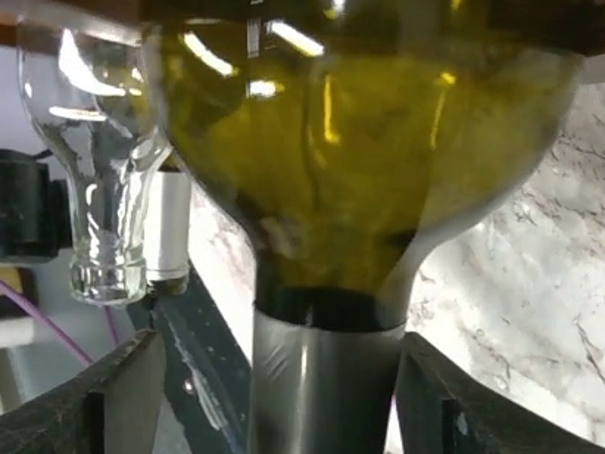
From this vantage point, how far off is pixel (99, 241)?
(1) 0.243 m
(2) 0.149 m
1
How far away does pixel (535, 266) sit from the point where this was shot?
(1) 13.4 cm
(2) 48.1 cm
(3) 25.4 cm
3
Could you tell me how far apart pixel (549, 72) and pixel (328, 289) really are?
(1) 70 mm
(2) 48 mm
2
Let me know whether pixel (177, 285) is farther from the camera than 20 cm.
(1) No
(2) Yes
2
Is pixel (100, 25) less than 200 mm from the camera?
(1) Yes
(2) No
1
